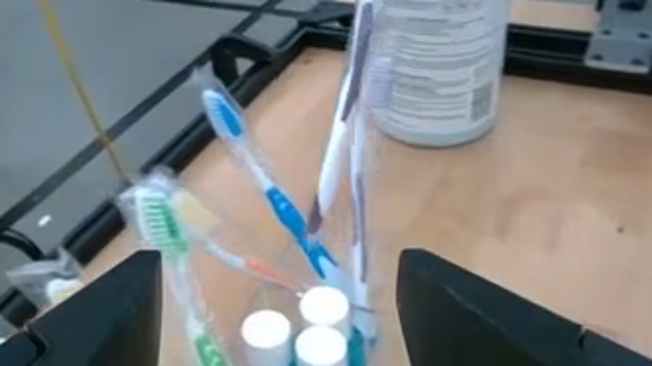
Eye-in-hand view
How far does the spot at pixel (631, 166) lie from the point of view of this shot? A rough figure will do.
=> ~0.53 m
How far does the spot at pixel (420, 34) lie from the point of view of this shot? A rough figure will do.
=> ~0.50 m
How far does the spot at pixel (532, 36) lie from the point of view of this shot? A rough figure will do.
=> ~0.67 m
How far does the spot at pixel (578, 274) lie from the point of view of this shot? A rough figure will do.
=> ~0.44 m
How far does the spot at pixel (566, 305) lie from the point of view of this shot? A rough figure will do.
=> ~0.42 m
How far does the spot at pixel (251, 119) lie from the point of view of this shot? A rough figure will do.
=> ~0.61 m
